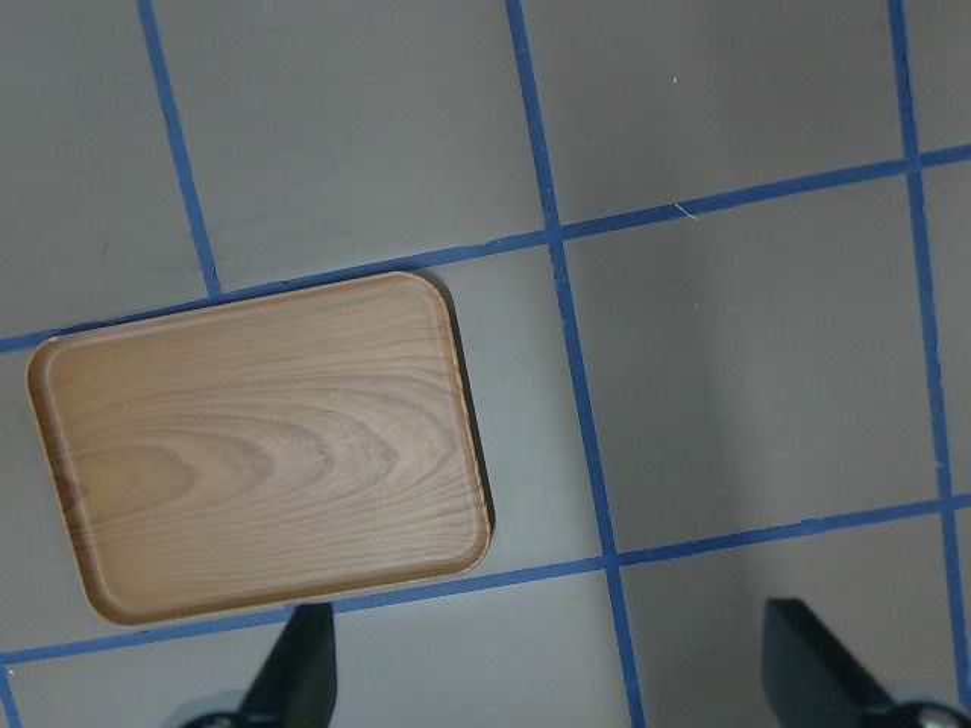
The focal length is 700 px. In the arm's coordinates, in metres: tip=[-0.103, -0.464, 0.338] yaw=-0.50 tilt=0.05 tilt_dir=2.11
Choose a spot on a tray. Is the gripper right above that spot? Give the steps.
Tray: pixel (266, 440)
Going straight down, the gripper lands at: (530, 403)
Offset right in the image ≈ -0.193 m
Offset up in the image ≈ -0.024 m
Image right, in the arm's axes = (cos(yaw), sin(yaw)) = (cos(-0.50), sin(-0.50)) = (0.878, -0.479)
Image up, in the arm's axes = (-sin(yaw), cos(yaw)) = (0.479, 0.878)
Move = offset right × image right + offset up × image up = -0.193 × (0.878, -0.479) + (-0.024) × (0.479, 0.878) = (-0.181, 0.071) m
Goal = tip + move = (-0.103, -0.464) + (-0.181, 0.071) = (-0.284, -0.393) m
Length of the move = √((-0.181)² + 0.071²) = 0.194 m
Lined up (within 0.02 m)? 0.194 ≥ 0.02, so no
